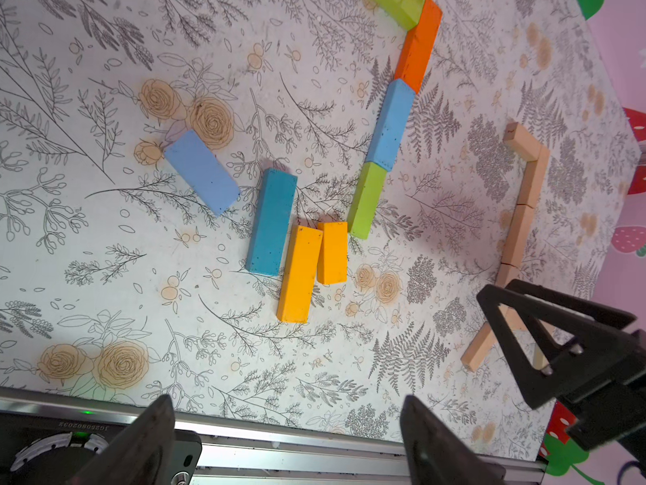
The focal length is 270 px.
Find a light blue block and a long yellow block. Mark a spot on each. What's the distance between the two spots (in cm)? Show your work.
Light blue block: at (398, 102), depth ≈ 28.7 cm
Long yellow block: at (306, 238), depth ≈ 26.2 cm
Difference across the image ≈ 16.9 cm
Depth difference = 28.7 - 26.2 = 2.5 cm
Distance = √(difference across the image² + depth difference²) = √(16.9² + 2.5²) = 17.1 cm
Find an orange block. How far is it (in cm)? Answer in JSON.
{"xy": [419, 39], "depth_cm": 28.9}
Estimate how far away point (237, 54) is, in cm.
22.7
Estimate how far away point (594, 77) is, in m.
0.48
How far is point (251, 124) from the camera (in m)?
0.24
